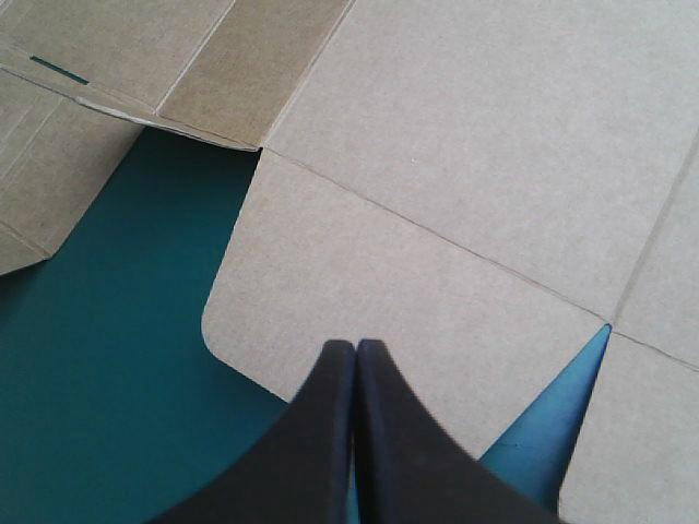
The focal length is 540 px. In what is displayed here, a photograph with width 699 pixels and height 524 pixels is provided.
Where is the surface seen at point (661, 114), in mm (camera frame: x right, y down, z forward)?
(146, -57, 253)

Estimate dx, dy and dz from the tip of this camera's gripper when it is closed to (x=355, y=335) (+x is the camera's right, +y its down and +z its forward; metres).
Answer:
(0.002, 0.010, 0.105)

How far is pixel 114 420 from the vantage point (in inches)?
10.43

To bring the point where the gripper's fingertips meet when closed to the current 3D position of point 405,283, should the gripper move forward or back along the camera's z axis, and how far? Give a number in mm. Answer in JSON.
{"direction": "forward", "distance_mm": 115}

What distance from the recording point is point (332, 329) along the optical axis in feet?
0.751

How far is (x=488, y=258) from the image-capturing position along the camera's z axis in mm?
242

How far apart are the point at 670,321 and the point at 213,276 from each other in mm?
210

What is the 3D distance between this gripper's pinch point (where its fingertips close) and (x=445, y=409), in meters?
0.105

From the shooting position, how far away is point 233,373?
25.8 cm

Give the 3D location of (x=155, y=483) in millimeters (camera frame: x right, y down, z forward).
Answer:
(-88, 113, 250)

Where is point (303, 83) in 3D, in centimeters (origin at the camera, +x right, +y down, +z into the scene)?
(-2.4, -8.3, 29.2)

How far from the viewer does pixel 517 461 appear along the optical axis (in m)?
0.219

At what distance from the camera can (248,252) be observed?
0.246 meters

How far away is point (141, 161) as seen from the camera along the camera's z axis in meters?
0.316

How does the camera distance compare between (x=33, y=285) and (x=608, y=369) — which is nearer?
(x=608, y=369)

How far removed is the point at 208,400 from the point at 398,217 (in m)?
0.125

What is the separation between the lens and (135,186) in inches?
12.24

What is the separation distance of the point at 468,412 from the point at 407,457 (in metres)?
0.149

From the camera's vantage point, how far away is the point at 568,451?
0.709ft

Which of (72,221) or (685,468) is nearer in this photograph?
(685,468)

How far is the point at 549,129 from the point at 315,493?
0.773ft

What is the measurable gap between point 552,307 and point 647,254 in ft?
0.154

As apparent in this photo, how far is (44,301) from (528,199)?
0.260 m

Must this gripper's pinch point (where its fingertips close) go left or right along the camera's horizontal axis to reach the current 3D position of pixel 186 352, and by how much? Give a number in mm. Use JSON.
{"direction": "left", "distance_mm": 82}

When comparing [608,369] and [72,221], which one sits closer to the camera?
[608,369]
